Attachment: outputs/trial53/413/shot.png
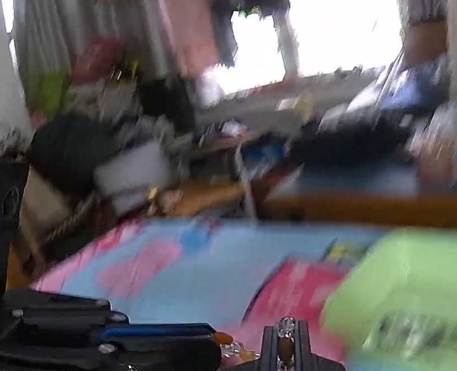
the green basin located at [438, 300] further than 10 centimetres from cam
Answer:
Yes
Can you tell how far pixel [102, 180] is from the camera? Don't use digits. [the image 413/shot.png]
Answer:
One hundred eighty-one centimetres
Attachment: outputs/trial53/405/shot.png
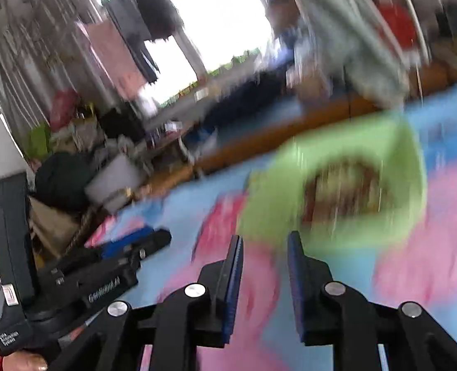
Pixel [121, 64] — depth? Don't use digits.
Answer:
One hundred sixty-three centimetres
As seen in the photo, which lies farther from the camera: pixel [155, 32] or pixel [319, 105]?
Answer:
Pixel [155, 32]
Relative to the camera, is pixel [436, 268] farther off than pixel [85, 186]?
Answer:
No
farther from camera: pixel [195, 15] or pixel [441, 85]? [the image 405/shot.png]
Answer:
Pixel [195, 15]
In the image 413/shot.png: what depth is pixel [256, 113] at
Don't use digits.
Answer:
Two hundred twenty-two centimetres
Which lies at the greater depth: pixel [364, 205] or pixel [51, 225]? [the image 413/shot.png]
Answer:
Pixel [51, 225]
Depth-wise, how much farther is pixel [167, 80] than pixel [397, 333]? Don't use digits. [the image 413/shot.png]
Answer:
Two hundred twelve centimetres
